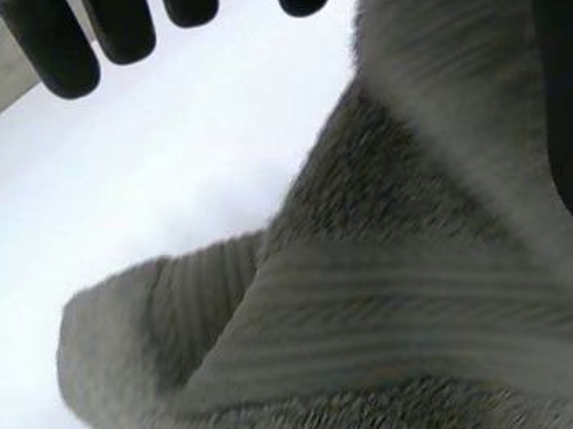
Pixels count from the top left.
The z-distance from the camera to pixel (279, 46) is 43 cm.
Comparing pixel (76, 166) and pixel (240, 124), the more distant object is pixel (76, 166).
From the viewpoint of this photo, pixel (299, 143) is 35 cm away.
